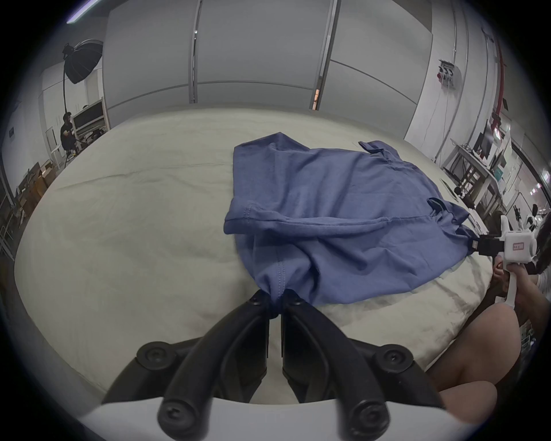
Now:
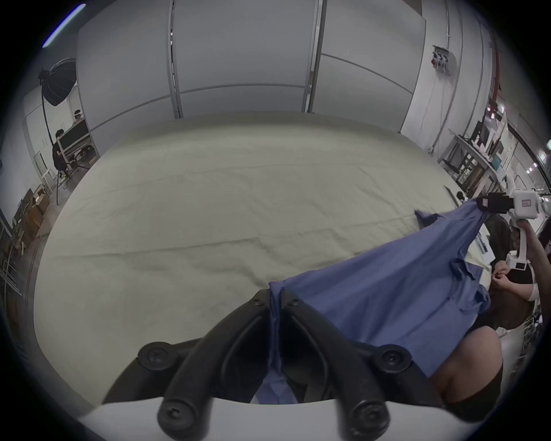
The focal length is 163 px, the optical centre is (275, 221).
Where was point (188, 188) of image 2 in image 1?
[197, 136]
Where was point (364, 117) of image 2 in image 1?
[368, 123]
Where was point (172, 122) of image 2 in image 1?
[185, 105]
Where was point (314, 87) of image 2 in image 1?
[321, 90]
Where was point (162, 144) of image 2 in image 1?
[177, 115]
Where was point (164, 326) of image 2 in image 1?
[139, 222]
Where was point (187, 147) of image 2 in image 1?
[200, 116]
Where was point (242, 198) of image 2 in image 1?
[243, 142]
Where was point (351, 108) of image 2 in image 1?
[356, 113]
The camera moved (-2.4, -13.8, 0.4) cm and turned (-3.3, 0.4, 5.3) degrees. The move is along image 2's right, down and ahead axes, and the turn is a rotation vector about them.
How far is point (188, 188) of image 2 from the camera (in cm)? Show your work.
Same point in image 1: (197, 136)
Lens distortion: too large to triangulate
Estimated depth ≈ 32.0 cm
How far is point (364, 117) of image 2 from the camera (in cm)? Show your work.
Same point in image 1: (368, 123)
Lens distortion: too large to triangulate
Estimated depth ≈ 120.7 cm
